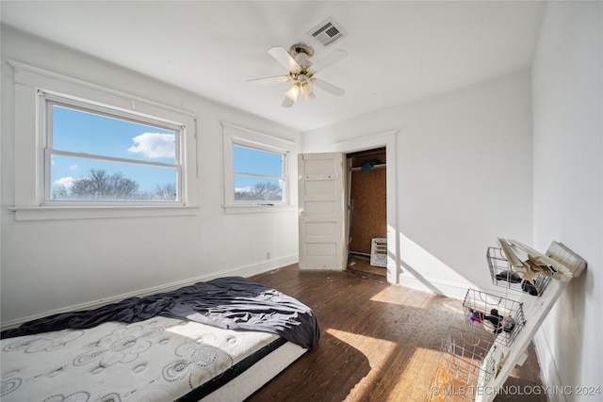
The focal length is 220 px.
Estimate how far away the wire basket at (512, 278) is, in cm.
122.0
